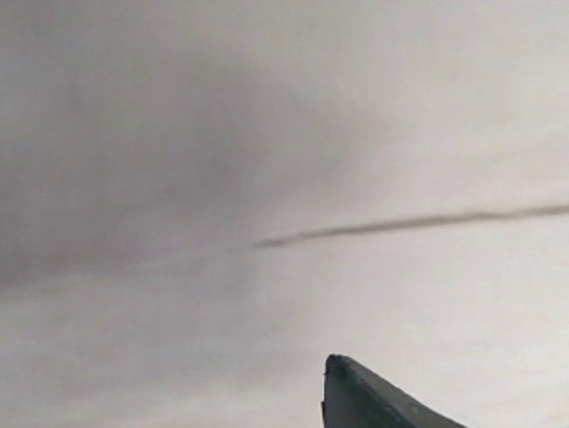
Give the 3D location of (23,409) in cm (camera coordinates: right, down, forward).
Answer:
(-8.1, 6.1, 20.1)

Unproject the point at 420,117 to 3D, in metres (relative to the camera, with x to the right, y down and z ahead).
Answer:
(0.038, -0.027, 0.211)

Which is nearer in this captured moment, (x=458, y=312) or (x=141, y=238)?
(x=141, y=238)

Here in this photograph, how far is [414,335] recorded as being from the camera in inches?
10.14

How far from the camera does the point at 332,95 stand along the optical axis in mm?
195

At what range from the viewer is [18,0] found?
15.0 centimetres

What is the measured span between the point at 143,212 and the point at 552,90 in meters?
0.130

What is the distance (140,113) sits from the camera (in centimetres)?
17.4

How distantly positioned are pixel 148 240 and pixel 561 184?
0.143m

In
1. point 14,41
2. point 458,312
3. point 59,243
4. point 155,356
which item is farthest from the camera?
point 458,312

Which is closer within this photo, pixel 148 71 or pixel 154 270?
pixel 148 71

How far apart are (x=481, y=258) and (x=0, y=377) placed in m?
0.166

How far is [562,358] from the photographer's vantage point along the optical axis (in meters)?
0.300

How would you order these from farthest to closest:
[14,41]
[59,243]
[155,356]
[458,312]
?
[458,312] > [155,356] > [59,243] > [14,41]

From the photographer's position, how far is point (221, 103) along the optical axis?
0.598 ft

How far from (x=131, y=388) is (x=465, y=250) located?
122 millimetres

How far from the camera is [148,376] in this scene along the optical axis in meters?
0.215

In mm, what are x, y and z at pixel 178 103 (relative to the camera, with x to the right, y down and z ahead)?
(-27, -28, 177)

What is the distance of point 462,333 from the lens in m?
0.268

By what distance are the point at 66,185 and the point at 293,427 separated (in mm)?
134

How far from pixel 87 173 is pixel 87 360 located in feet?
0.205

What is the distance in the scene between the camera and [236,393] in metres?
0.235
